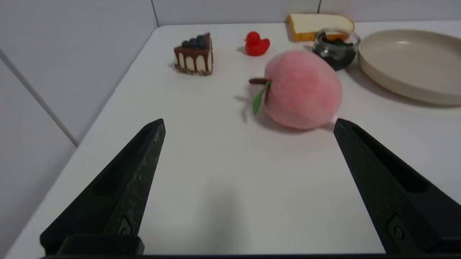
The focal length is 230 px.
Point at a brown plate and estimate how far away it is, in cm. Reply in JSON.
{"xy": [395, 85], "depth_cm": 35.0}
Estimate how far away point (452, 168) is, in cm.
27.9
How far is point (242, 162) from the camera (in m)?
0.301
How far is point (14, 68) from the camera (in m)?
0.245
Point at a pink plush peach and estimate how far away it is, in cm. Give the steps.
Location: (301, 90)
Endpoints: (279, 54), (319, 126)
Size in pixels = sqrt((319 - 279)^2 + (126 - 54)^2) = 82 px
Actual size ≈ 11.1 cm
Depth = focal length * actual size / size in pixels = 230 * 11.1 / 82 = 31.1 cm
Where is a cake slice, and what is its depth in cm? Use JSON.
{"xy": [193, 53], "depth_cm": 40.9}
